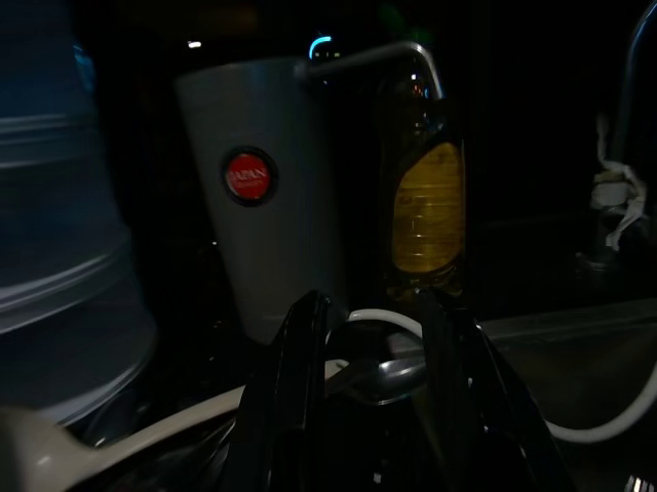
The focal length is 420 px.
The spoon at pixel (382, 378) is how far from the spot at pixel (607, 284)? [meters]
Around 0.287 m.
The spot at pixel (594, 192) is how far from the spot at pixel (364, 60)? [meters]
Around 0.311 m.
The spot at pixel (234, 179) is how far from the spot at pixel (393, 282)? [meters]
Around 0.205 m.
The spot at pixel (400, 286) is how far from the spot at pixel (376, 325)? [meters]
Around 0.057 m.
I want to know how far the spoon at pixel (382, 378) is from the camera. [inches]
Around 12.7 in.
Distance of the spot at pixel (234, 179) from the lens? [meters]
Around 0.319 m.
